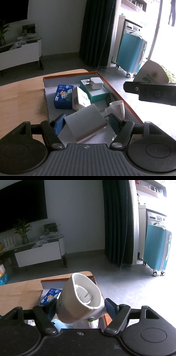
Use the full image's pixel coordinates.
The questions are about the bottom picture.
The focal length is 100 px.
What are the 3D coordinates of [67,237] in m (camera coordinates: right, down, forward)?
(-0.313, -0.484, 1.573)

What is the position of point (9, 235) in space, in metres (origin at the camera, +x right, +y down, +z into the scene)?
(-1.255, -0.557, 1.247)

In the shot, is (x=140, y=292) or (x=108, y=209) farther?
(x=108, y=209)

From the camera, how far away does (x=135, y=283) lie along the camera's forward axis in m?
1.034

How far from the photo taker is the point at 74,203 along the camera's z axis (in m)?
1.331

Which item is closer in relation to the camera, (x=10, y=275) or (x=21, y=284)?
(x=21, y=284)

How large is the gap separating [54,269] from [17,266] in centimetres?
67.1

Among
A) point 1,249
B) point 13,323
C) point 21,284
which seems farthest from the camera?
point 1,249

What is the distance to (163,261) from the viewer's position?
1007 millimetres

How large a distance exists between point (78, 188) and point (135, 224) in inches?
38.94

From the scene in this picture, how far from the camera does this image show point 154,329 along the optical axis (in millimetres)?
48

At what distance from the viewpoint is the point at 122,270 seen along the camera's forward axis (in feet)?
4.196

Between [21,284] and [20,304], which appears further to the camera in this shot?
[21,284]

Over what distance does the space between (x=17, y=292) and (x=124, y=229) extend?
1144mm

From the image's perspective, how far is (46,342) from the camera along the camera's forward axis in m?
0.041

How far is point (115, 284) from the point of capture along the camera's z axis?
41.25 inches

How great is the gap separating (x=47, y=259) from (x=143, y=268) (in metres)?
1.310

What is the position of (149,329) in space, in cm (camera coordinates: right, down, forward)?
(4.0, 3.8, 4.9)

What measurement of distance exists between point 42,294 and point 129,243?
1.105 m

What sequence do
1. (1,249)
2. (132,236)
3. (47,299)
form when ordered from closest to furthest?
(47,299), (132,236), (1,249)

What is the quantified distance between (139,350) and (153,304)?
3.182 ft

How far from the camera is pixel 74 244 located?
1.655 meters

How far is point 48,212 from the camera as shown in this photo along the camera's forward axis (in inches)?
51.92
